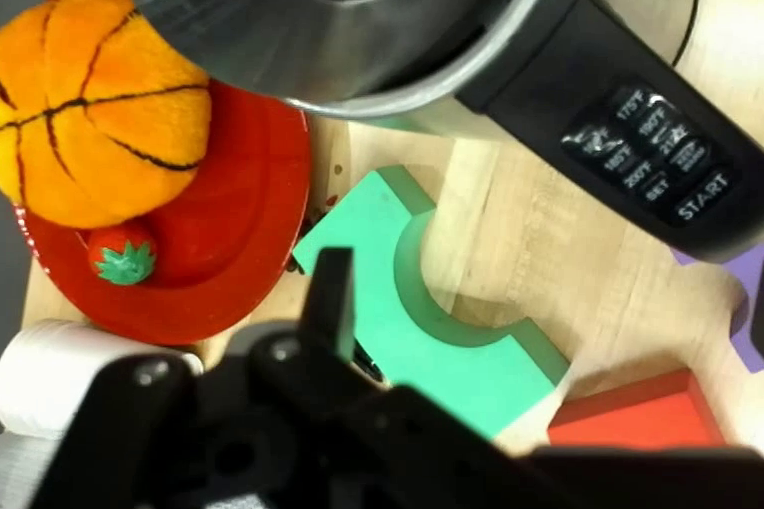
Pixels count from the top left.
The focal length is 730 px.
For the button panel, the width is 24 millimetres.
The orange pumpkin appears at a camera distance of 400 millimetres.
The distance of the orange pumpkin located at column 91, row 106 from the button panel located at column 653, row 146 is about 321 millimetres.
